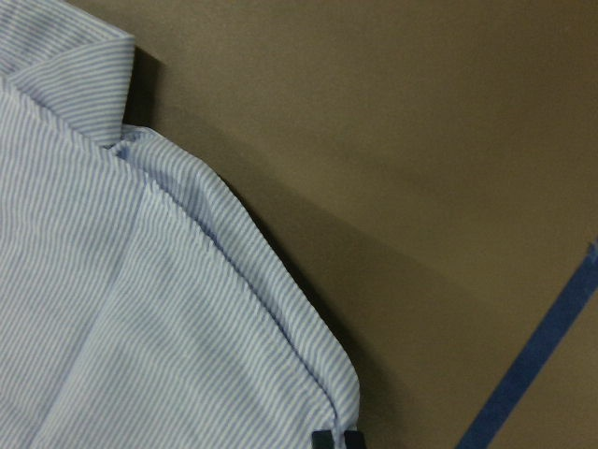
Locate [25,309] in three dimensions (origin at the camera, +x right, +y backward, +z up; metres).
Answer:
(-0.130, -0.205, -0.041)

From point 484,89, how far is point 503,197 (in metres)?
0.043

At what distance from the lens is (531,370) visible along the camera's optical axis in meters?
0.168

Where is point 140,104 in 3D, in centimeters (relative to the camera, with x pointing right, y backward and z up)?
(-7.3, -19.7, 5.4)

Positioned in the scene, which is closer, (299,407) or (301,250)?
(299,407)

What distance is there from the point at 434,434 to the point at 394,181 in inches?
4.12

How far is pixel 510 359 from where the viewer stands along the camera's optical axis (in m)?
0.170

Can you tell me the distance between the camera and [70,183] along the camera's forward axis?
0.624 ft

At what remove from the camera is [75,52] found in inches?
7.42

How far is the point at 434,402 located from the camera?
176 mm

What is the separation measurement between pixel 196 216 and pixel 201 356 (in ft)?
0.191

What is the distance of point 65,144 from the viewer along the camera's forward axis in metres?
0.189

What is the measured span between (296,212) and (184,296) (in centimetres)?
5.9

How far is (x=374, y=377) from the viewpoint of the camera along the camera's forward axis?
0.180 metres

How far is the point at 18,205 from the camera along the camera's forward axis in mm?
199

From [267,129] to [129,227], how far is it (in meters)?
0.074

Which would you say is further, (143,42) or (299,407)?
(143,42)

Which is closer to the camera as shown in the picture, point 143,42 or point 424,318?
point 424,318

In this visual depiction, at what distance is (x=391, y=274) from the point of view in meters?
0.178

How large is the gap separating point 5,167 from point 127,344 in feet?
0.325

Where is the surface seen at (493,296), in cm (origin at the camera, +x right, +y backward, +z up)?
(7.6, -17.0, -2.9)
